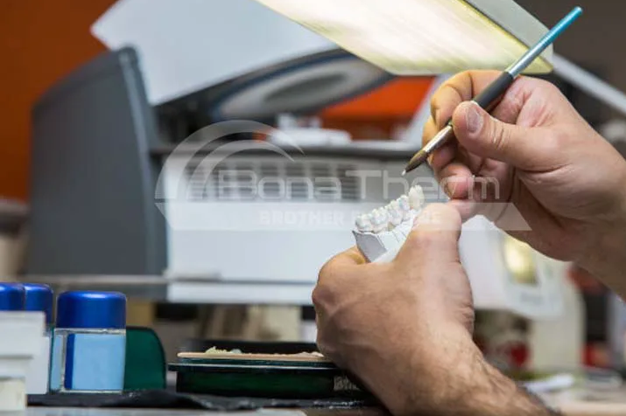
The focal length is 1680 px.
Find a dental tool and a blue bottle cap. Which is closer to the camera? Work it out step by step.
Dental tool: pixel (495, 88), depth ≈ 114.3 cm
Blue bottle cap: pixel (91, 310), depth ≈ 101.9 cm
Comparison: 101.9 < 114.3
Answer: blue bottle cap
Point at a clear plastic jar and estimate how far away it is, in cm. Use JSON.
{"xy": [89, 343], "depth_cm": 101.6}
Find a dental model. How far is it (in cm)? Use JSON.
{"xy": [388, 226], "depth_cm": 101.9}
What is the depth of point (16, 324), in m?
0.875
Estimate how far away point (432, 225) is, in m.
0.999
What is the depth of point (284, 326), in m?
1.648
